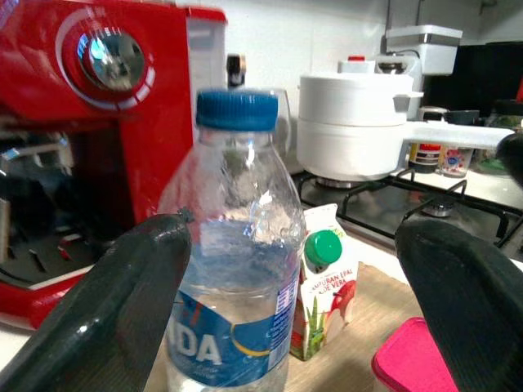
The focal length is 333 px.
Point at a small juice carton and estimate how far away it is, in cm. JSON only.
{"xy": [322, 290], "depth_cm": 26.6}
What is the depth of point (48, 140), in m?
0.285
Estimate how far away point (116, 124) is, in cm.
28.9
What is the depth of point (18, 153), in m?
0.273
